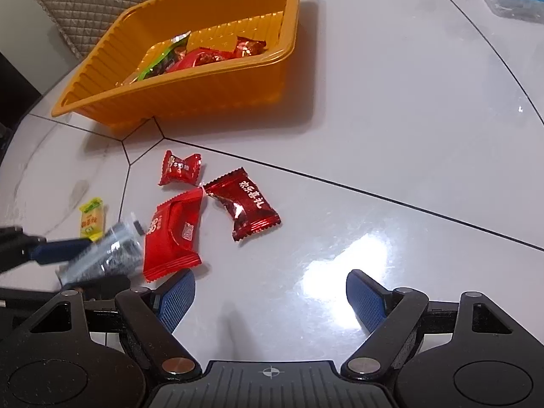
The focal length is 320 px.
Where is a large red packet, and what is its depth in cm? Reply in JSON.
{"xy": [169, 241], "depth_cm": 20.6}
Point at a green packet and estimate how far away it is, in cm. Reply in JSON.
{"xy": [169, 57], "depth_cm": 31.7}
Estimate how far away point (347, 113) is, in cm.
24.4
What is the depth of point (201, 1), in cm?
34.6
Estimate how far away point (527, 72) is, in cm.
20.8
